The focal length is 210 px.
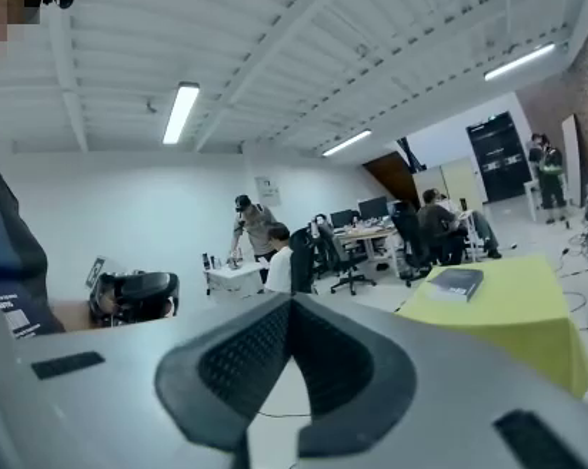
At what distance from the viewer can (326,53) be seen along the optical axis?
72.65 inches

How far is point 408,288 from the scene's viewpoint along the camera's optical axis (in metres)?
2.718

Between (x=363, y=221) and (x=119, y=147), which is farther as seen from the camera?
(x=363, y=221)

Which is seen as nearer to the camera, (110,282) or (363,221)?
(110,282)

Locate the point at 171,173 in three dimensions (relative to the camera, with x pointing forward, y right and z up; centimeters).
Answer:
(306.1, -196.6, 92.5)

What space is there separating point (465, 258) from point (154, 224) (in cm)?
467.8

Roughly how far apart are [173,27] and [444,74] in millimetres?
3857

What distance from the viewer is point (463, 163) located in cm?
498.7

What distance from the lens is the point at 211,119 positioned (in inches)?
100.75

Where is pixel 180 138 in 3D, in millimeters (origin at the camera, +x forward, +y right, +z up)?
(3126, -1938, 1557)

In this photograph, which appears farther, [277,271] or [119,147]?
[119,147]

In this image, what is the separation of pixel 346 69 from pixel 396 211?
193.9 centimetres

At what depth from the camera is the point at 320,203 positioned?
4961 mm

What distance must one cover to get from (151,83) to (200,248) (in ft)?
7.927

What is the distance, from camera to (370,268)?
407.5 centimetres

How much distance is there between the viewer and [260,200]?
3.895 m

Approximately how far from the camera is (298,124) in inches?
135.25

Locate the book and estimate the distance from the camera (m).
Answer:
(457, 284), 0.808 m
